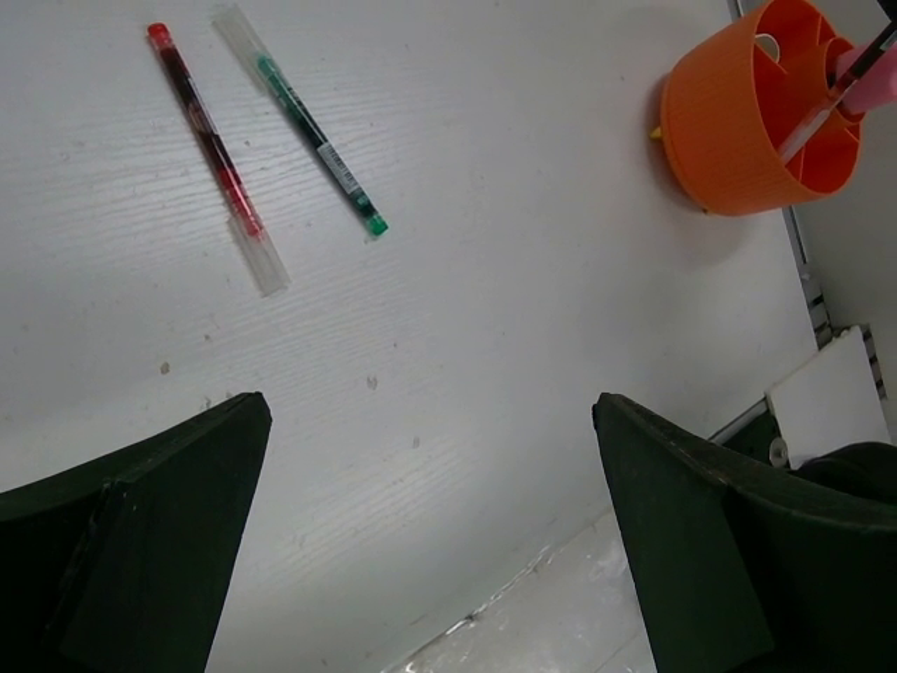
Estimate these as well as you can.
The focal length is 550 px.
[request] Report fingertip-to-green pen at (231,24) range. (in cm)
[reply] 26.0 centimetres
